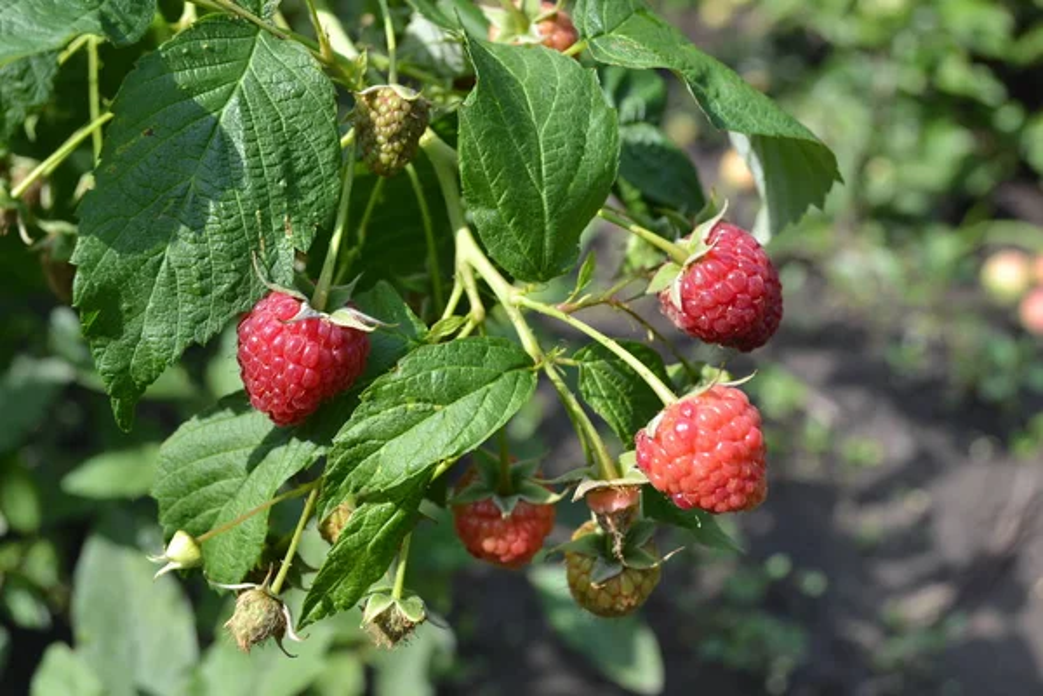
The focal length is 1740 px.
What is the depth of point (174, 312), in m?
0.26
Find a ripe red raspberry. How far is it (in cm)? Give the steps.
Location: (296, 359)
Edge pixels: (239, 343), (358, 374)
Span in pixels = √((358 − 239)² + (374 − 343)²) = 123 px
Actual span ≈ 1.9 cm
Depth = focal length × actual span ÷ span in pixels = 1740 × 1.9 ÷ 123 = 26.9 cm
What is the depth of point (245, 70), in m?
0.27
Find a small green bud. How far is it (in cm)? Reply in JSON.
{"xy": [258, 618], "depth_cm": 27.5}
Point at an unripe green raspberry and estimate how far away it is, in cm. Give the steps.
Location: (609, 588)
Edge pixels: (565, 562), (645, 599)
Span in pixels = √((645 − 565)² + (599 − 562)²) = 88 px
Actual span ≈ 1.5 cm
Depth = focal length × actual span ÷ span in pixels = 1740 × 1.5 ÷ 88 = 29.7 cm
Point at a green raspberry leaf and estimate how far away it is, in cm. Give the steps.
Location: (199, 197)
Edge pixels: (115, 413), (275, 40)
Span in pixels = √((275 − 115)² + (413 − 40)²) = 406 px
Actual span ≈ 6.2 cm
Depth = focal length × actual span ÷ span in pixels = 1740 × 6.2 ÷ 406 = 26.6 cm
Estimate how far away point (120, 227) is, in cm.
26.4
